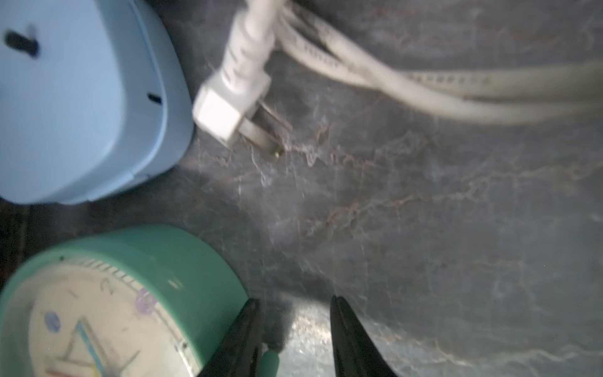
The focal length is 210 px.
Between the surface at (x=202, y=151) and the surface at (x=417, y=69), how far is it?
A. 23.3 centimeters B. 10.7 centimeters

B

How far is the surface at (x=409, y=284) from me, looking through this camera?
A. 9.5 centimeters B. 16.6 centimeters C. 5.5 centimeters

A

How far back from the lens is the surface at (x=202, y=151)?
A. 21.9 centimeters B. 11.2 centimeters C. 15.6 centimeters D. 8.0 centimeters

B

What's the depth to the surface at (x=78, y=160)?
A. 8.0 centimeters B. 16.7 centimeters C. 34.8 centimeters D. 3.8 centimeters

A

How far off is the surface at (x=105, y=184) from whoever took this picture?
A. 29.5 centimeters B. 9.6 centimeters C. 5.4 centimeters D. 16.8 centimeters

B

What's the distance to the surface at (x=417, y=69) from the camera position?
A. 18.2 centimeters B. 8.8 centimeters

B

